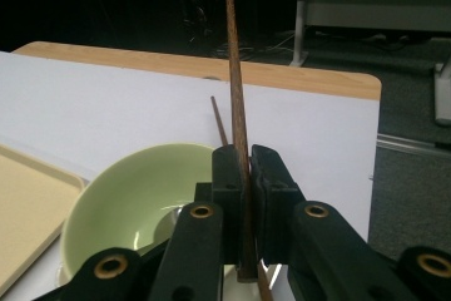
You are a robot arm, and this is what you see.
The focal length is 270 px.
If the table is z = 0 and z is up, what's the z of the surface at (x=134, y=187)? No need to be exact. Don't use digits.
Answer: five centimetres
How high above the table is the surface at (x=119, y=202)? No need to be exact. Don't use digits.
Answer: five centimetres
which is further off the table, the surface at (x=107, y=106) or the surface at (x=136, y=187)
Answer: the surface at (x=136, y=187)
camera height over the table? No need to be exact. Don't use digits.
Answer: twenty-one centimetres
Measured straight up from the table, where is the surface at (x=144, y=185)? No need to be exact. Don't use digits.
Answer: four centimetres
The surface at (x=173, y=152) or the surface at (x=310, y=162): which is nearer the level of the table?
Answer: the surface at (x=310, y=162)
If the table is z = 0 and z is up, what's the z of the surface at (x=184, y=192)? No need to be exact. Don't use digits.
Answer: three centimetres
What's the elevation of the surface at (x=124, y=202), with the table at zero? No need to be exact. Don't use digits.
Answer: four centimetres
